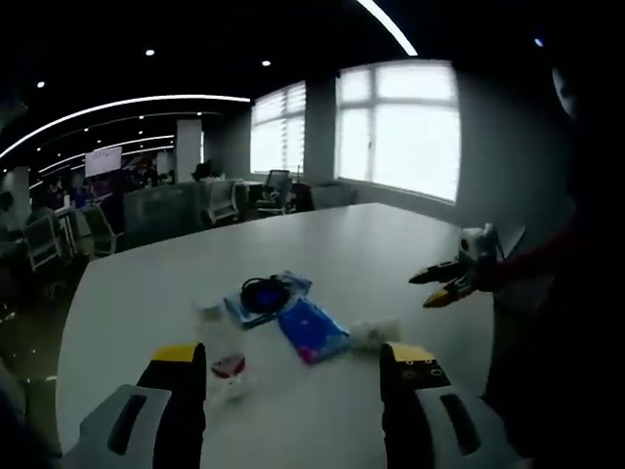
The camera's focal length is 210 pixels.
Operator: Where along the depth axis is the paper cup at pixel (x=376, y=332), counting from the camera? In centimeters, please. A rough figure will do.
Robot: 34 centimeters
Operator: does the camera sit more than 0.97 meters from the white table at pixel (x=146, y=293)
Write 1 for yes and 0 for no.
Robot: 0
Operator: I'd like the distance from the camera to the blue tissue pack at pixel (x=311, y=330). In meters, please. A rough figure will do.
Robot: 0.38 meters
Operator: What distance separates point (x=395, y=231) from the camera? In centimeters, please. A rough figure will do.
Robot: 94 centimeters
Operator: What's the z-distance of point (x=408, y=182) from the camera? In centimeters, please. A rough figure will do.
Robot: 201 centimeters
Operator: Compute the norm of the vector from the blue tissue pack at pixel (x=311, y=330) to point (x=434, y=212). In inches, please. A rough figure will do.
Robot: 81 inches
